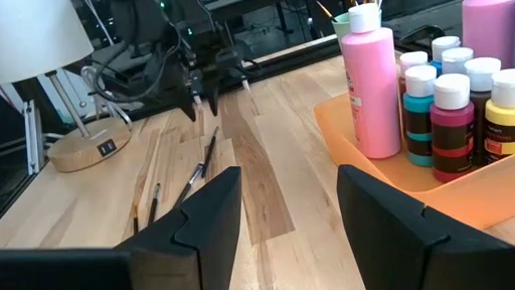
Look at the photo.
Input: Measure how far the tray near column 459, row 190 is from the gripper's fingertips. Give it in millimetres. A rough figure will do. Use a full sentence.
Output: The gap from the gripper tips to the tray near column 459, row 190 is around 168 millimeters.
